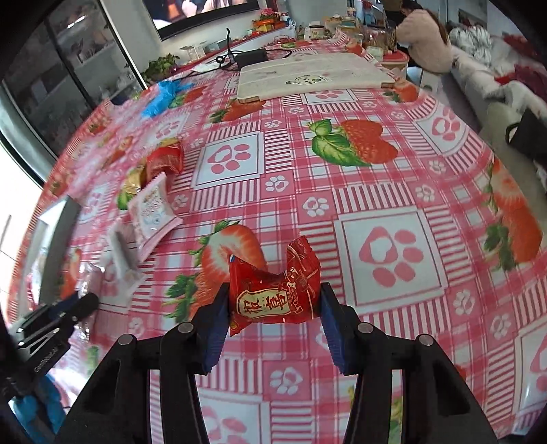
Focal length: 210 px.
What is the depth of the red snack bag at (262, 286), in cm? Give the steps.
Physical span ≈ 4.8 cm
Opposite edges: (229, 293), (320, 276)
Span in pixels = √((320 − 229)² + (293 − 276)²) = 93 px
Depth = focal length × physical span ÷ span in pixels = 210 × 4.8 ÷ 93 = 10.8 cm
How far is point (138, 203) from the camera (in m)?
0.18
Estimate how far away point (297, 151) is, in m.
0.19
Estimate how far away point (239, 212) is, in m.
0.17
